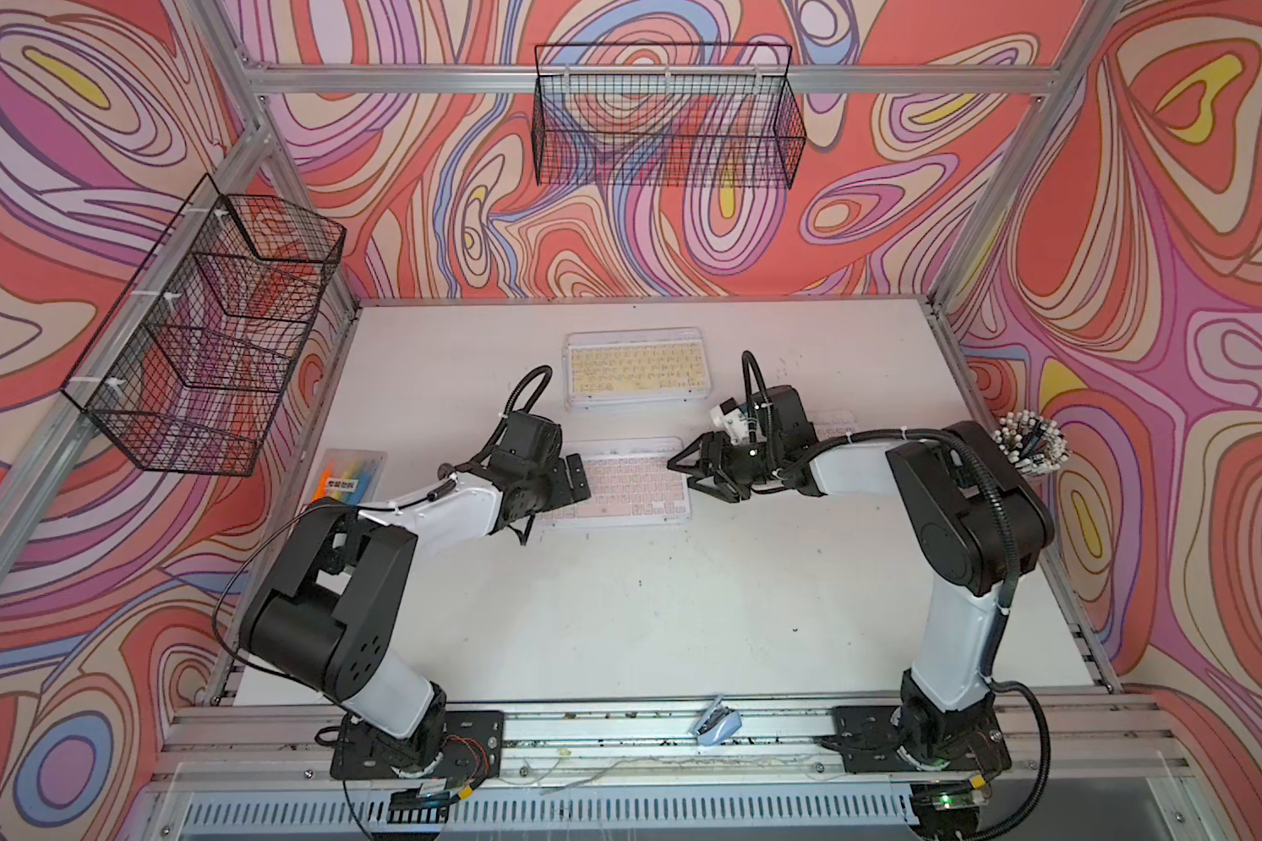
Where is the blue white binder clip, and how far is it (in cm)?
(718, 723), 74.9 cm
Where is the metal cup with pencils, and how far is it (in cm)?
(1033, 441), 84.4 cm
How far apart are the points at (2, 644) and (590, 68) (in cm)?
92.9
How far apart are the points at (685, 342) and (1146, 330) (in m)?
0.648
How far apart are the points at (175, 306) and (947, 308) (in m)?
1.302
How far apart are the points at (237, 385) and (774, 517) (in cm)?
75.8
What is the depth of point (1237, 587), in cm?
66.7
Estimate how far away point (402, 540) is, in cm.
47.6
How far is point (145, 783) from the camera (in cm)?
72.5
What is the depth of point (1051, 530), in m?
0.532
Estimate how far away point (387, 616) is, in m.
0.477
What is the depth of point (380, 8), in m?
0.851
